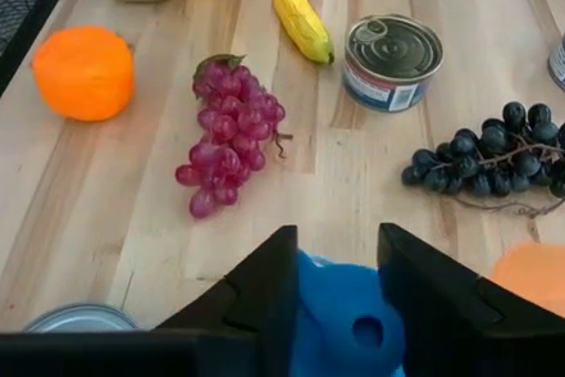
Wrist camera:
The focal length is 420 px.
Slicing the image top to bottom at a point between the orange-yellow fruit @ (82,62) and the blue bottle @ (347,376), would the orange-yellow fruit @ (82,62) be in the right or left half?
left
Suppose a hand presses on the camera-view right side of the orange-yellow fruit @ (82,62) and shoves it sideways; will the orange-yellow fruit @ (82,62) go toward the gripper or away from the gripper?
away from the gripper
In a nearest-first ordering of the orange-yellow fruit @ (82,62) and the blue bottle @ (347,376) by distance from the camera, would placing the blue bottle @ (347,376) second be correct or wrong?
wrong
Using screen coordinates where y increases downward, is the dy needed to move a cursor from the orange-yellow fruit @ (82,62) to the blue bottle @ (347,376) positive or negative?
positive
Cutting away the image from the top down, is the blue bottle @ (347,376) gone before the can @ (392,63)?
no
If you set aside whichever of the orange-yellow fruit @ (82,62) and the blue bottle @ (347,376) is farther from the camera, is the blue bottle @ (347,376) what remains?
yes
